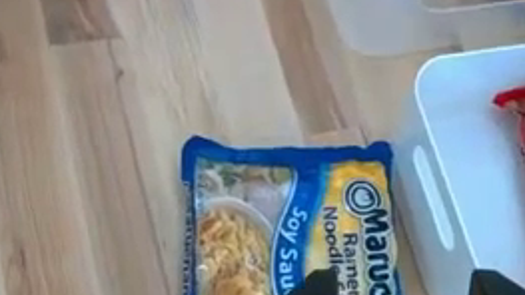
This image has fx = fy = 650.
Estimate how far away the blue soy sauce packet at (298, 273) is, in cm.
34.3
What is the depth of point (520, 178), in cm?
42.6
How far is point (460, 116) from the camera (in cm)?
42.0
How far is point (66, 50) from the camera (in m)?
0.375
